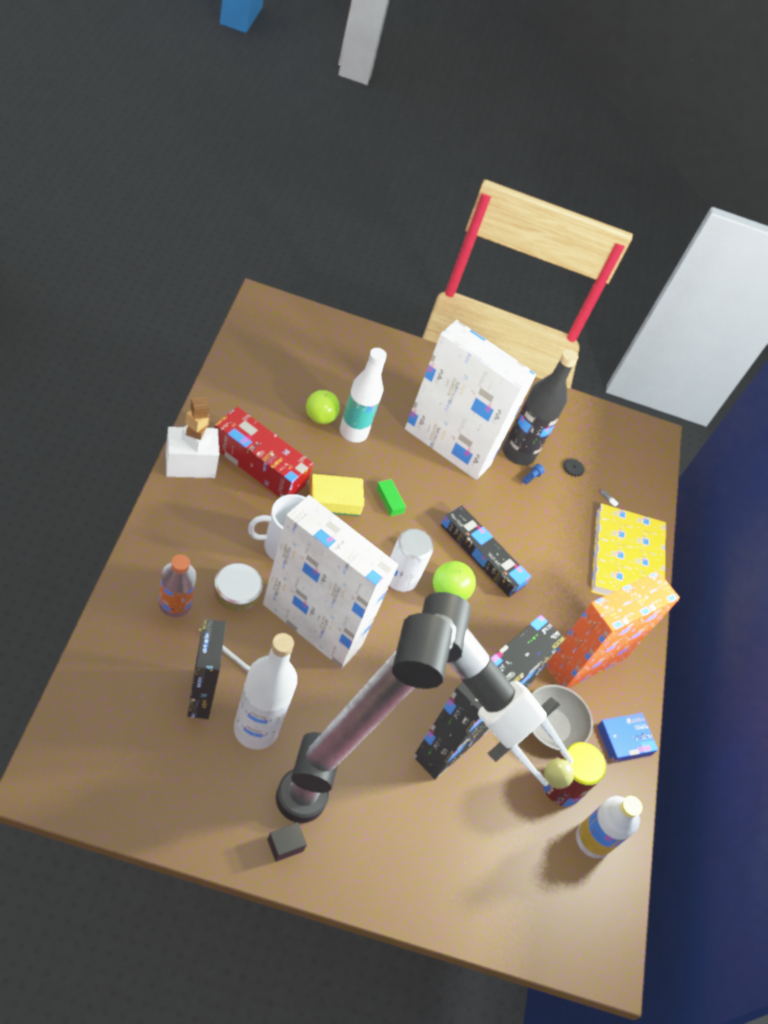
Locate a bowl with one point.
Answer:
[565, 718]

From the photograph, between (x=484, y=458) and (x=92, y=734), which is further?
(x=484, y=458)

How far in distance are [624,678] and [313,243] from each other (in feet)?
7.56

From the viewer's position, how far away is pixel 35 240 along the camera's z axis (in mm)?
3469

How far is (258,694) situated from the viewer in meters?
1.59

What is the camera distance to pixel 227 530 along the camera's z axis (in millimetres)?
1978

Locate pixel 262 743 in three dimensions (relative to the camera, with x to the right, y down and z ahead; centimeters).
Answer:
(-19.9, 37.9, 172.6)

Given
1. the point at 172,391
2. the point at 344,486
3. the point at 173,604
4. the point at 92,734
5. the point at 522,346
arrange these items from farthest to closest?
the point at 172,391 → the point at 522,346 → the point at 344,486 → the point at 173,604 → the point at 92,734

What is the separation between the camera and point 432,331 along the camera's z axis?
2973mm

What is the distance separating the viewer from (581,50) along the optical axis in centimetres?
486.4

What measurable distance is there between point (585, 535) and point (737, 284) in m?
1.44

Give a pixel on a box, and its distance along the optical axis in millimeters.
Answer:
(327, 581), 1722 millimeters

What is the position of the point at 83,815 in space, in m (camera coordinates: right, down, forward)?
(-0.461, 0.466, 1.617)

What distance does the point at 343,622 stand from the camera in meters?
1.77

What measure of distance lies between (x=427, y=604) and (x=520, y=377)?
747 mm

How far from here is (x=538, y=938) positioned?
1667mm

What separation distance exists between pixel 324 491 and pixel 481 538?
31.9cm

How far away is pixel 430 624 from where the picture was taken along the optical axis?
1266 mm

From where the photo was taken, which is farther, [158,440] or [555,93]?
[555,93]
